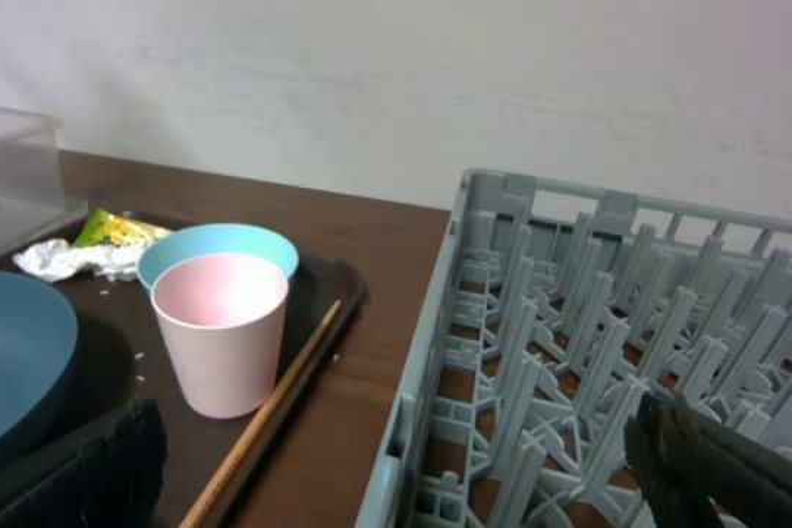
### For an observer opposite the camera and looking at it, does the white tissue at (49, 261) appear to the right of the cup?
yes

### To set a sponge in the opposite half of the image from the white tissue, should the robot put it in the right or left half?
right

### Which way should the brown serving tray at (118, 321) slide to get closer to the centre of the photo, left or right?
right

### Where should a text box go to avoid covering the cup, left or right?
right

